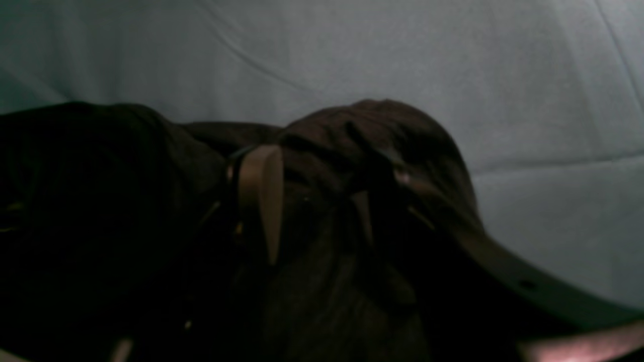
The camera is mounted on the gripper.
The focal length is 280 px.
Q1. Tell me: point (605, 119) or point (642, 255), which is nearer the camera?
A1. Point (642, 255)

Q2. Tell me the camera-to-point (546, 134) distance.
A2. Around 22.8 cm

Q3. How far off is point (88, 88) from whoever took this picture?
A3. Around 22.4 cm

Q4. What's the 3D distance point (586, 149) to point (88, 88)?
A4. Around 41.4 cm

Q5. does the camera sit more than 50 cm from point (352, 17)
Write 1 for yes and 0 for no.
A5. 0

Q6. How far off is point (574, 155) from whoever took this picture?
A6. Around 22.4 cm

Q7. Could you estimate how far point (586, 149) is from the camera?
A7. Around 22.6 cm

